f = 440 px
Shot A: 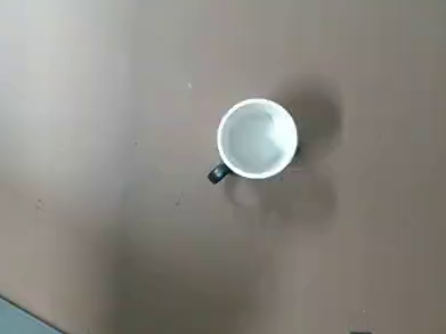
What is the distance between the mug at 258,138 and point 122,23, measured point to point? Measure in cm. 24.2 cm.
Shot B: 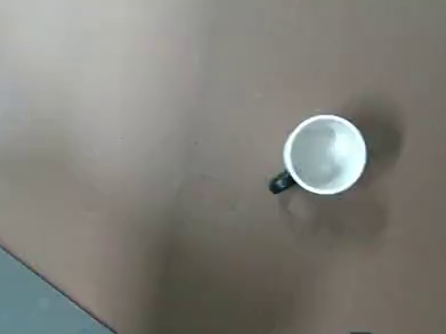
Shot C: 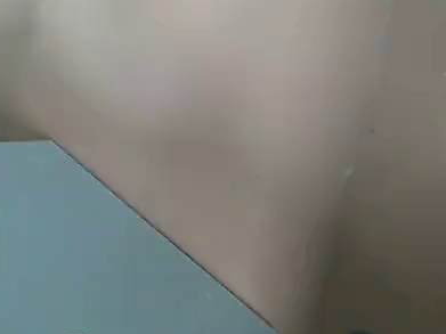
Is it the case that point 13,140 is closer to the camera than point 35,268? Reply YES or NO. NO.
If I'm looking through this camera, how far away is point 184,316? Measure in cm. 46.3 cm.
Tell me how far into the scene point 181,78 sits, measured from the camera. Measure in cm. 57.7 cm.
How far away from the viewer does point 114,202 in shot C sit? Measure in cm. 57.8 cm.
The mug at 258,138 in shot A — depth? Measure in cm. 60.5 cm.
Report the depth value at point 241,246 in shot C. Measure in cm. 58.2 cm.
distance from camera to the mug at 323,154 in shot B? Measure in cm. 60.4 cm.
